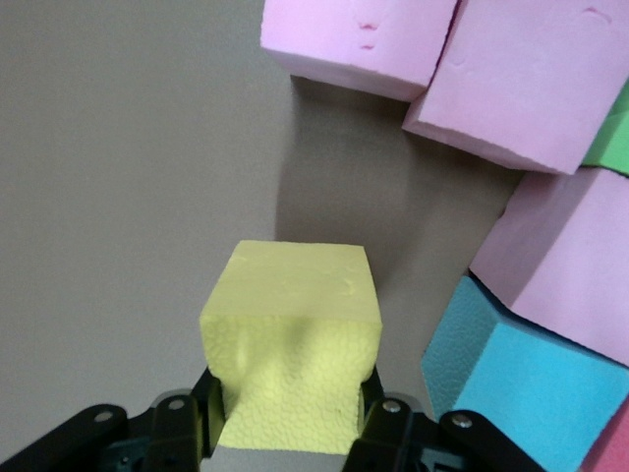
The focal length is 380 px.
(1) width check, the yellow block at 291,324 vs 0.035 m: is it wider
(yes/no)
Solution: yes
(2) How much distance lies between the pink cube at 553,258 and the pink block at 374,46, point to point in meters? No need to be exact. Digits only.
Solution: 0.10
(3) length the yellow block at 291,324 please
In meters, please. No need to be exact. Digits only.
Solution: 0.09
